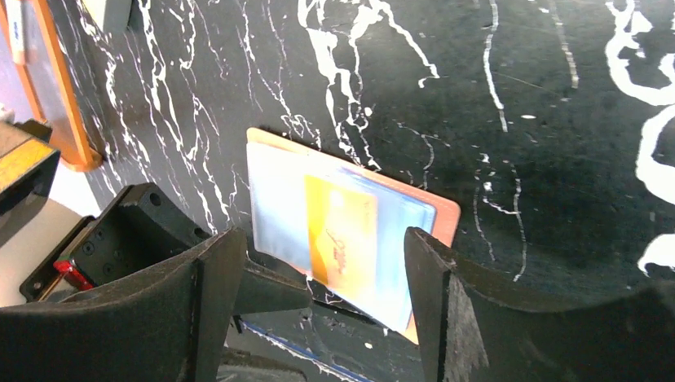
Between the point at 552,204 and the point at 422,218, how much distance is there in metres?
0.060

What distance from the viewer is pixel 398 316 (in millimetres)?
220

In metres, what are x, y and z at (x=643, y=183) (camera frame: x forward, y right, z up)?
(0.128, 0.113, 0.003)

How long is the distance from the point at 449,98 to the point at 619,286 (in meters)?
0.107

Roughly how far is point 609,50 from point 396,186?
0.108m

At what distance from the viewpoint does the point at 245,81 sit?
0.813ft

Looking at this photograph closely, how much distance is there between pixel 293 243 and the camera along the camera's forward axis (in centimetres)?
26.3

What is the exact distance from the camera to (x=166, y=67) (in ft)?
1.006

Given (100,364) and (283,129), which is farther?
(283,129)

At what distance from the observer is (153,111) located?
0.352 metres

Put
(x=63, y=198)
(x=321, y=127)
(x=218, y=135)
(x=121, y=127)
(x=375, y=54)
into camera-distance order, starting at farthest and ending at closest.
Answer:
(x=63, y=198), (x=121, y=127), (x=218, y=135), (x=321, y=127), (x=375, y=54)

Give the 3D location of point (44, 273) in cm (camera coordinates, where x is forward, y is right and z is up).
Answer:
(15.7, -13.1, -3.7)

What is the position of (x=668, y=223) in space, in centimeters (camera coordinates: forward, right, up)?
(12.7, 12.2, -1.2)

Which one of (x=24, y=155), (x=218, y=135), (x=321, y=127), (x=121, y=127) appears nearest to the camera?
(x=24, y=155)

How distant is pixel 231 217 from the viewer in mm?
329

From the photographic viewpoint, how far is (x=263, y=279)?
0.699 feet

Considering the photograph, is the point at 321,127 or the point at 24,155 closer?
the point at 24,155

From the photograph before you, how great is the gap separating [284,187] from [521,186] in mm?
153

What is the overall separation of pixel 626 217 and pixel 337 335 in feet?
0.736

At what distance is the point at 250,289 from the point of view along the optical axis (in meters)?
0.217

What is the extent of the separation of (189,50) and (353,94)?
0.159 m

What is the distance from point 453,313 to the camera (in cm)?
8.6

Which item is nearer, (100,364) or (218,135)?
(100,364)
